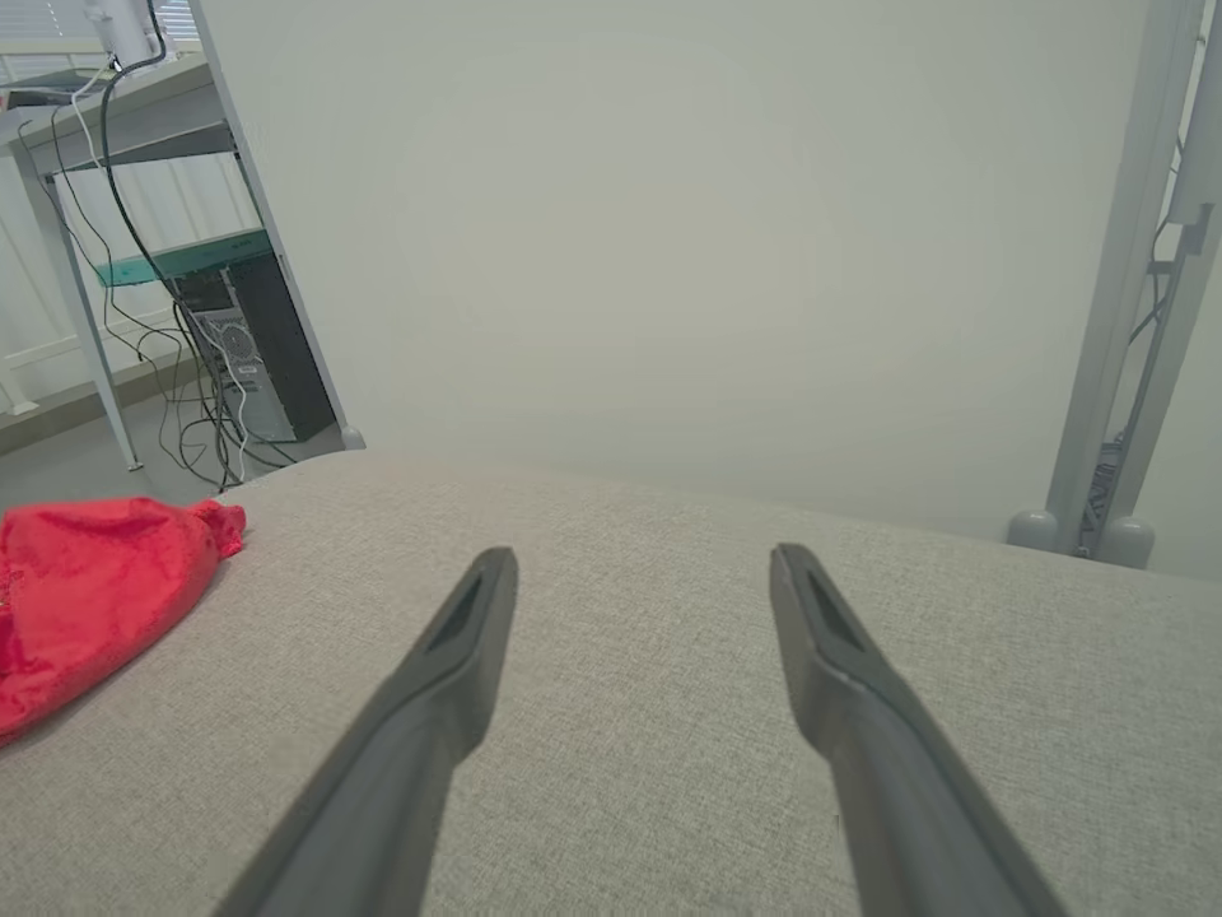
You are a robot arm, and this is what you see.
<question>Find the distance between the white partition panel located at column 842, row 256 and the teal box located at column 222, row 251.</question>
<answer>approximately 149.4 cm</answer>
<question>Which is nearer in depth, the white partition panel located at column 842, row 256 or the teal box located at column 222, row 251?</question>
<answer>the white partition panel</answer>
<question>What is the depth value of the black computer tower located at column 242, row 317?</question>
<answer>approximately 152.8 cm</answer>
